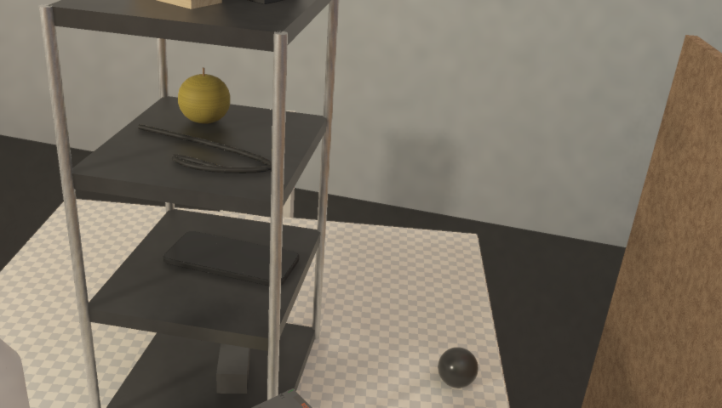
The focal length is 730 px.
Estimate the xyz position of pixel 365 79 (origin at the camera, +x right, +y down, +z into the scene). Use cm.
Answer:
(1.9, -50.1, 294.5)

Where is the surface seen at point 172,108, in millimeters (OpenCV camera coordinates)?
(-241, -122, 936)

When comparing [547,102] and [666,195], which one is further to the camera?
[547,102]

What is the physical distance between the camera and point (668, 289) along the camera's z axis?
123.3cm

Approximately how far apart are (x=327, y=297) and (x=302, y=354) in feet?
0.579

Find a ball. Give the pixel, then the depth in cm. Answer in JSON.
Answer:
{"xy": [457, 367], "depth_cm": 100.5}

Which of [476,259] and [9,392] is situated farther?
[476,259]

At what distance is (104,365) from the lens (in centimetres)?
102.6

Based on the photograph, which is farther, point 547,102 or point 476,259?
point 547,102

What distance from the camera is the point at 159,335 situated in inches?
41.90

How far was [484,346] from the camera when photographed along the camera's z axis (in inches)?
44.32

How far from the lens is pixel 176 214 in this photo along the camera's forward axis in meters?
1.038

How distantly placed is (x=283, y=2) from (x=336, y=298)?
0.581 metres

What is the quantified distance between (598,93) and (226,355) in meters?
2.149

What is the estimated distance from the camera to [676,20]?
2.569 meters

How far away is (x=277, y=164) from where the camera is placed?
0.703m

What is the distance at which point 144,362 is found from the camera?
39.76 inches

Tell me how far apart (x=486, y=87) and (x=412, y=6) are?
0.420 m

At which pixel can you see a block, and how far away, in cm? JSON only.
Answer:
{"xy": [232, 369], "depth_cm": 96.2}
